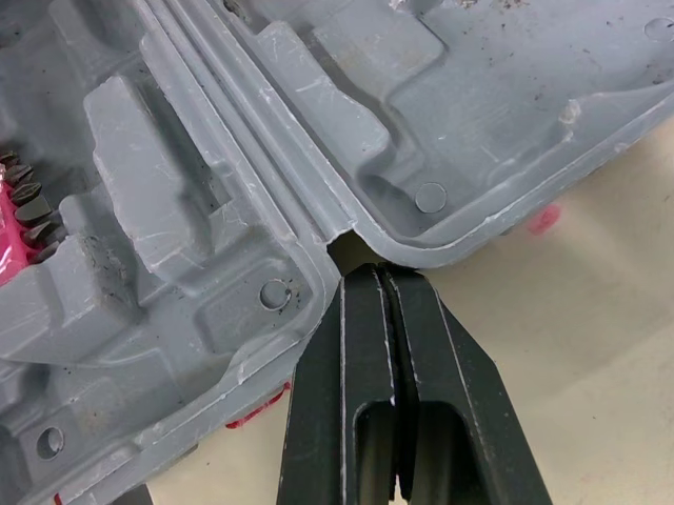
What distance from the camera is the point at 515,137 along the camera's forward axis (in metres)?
0.099

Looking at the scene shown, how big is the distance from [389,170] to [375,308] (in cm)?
3.9

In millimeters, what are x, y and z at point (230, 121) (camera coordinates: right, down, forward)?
(-28, -35, 108)

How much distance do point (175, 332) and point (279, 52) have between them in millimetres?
81

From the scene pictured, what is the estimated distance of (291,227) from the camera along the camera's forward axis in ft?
0.302

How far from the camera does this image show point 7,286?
107mm

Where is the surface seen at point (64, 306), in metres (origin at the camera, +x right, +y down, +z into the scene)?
(-0.071, 0.014, 0.106)

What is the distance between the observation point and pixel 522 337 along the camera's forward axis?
0.094 meters

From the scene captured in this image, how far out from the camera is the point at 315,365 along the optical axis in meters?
0.064

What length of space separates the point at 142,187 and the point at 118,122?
24mm

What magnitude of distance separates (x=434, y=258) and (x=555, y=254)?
0.033 metres

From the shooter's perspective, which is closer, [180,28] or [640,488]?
[640,488]

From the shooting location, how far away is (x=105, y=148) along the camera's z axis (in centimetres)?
11.7

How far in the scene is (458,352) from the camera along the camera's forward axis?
2.59 inches

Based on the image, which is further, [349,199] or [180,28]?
[180,28]

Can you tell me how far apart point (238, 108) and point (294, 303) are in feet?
0.176

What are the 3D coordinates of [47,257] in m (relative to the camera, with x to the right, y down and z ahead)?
(-0.082, 0.001, 0.114)

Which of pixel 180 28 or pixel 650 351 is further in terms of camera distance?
pixel 180 28

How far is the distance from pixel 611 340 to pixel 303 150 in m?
0.083

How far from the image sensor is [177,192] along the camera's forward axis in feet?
0.351

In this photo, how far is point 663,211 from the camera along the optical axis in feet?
0.303
